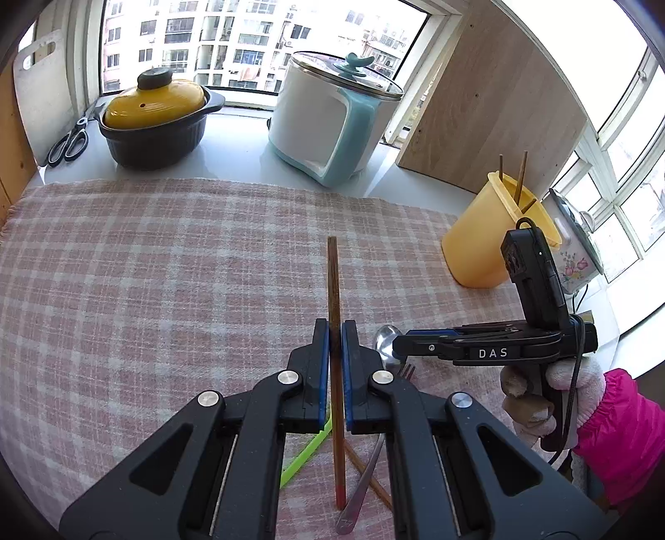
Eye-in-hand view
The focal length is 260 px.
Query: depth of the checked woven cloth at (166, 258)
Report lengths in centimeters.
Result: I'd say 21.3 centimeters.
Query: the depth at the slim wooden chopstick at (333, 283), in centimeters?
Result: Close to 13.0 centimeters.
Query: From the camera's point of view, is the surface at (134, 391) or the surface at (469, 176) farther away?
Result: The surface at (469, 176) is further.
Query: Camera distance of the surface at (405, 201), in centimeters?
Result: Its depth is about 40.1 centimeters.
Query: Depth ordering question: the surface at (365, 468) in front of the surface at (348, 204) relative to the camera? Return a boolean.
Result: true
